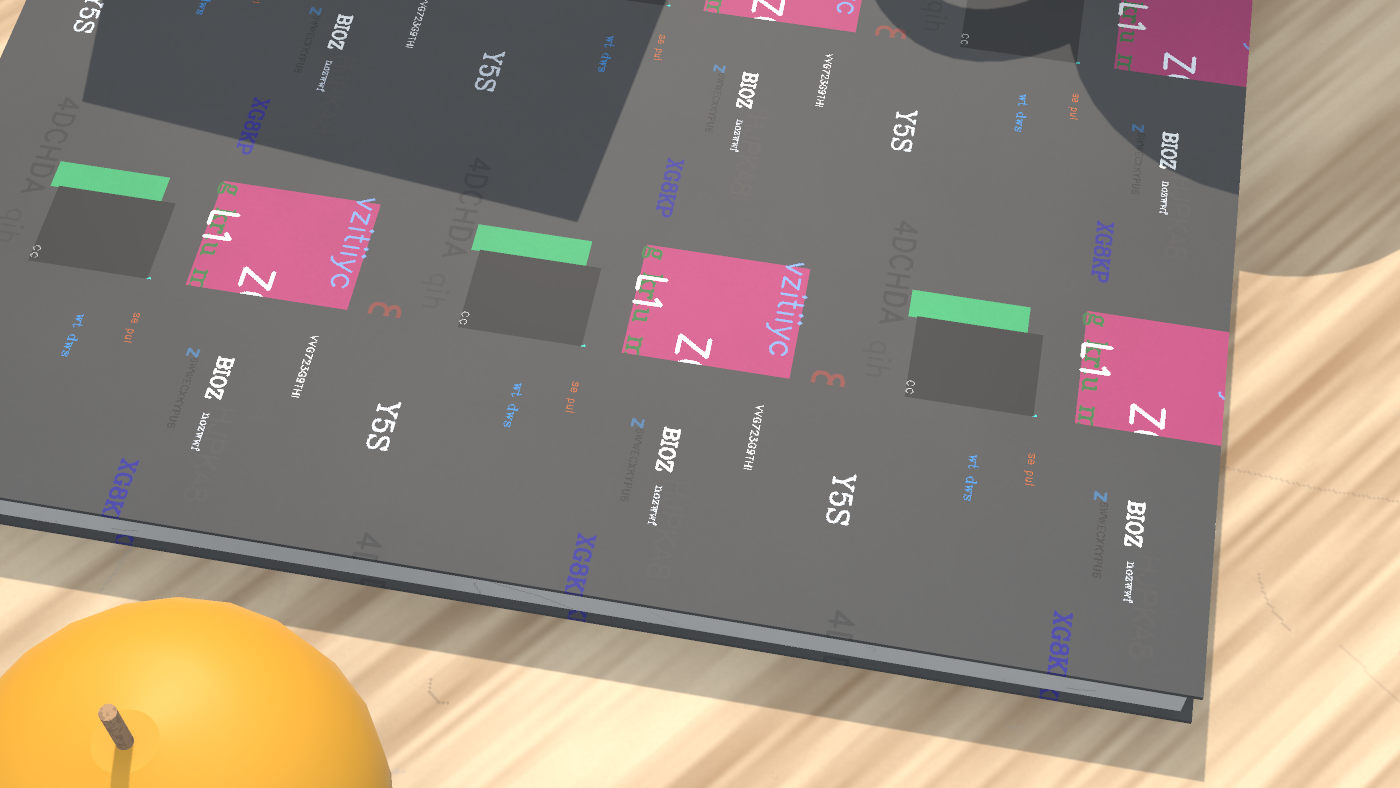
Between the spot at pixel 847,595 and the spot at pixel 1143,81, the lens is nearest to the spot at pixel 847,595.
From the look of it, the spot at pixel 257,278 is 15.7 inches from the camera.
The Euclidean distance from the spot at pixel 929,18 to the spot at pixel 807,397 measures 3.6 inches.
The depth at the spot at pixel 929,18 is 16.9 inches.
The distance from the camera to the spot at pixel 807,397 comes out to 15.2 inches.
